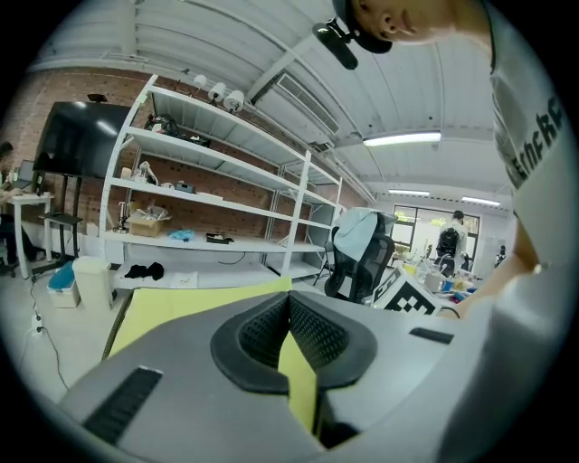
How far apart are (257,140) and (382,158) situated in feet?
9.613

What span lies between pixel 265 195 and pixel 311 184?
1.131m

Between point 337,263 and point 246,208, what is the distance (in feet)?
3.294

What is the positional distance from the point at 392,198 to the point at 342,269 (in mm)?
5465

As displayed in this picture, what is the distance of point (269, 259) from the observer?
2316 mm

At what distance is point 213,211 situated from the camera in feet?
5.586

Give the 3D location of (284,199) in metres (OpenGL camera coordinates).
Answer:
(-0.035, 0.488, -2.395)

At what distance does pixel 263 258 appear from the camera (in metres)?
2.239

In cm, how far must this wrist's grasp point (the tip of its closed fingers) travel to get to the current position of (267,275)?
182.6

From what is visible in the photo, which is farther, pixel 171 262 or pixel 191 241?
pixel 171 262

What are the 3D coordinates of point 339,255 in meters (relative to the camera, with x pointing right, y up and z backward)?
(0.448, -0.243, -1.090)

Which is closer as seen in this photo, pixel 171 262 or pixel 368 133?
pixel 171 262

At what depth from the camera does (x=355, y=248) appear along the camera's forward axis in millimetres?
843

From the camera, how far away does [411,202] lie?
4.111 metres

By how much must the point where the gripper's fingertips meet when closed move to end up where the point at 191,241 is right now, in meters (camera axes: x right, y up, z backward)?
(-0.847, -0.082, -0.949)

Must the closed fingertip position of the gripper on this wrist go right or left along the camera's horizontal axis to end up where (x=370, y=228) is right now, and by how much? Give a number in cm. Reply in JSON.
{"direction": "right", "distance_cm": 55.3}

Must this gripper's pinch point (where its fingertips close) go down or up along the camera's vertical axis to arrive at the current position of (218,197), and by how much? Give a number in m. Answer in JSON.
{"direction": "up", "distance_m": 0.321}

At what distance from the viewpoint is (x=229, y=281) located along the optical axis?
1386 mm

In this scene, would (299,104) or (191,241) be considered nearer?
(191,241)

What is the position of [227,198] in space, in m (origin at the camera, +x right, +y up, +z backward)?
(-0.824, 0.395, -1.800)

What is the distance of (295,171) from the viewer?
233.6 centimetres

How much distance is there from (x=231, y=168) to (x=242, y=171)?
0.140 m

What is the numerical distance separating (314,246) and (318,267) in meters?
0.426

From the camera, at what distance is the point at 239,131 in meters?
1.307

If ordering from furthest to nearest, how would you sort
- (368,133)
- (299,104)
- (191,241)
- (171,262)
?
(368,133) > (299,104) > (171,262) > (191,241)

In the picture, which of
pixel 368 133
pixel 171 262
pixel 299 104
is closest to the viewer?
pixel 171 262

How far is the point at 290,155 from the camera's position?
175.8 cm
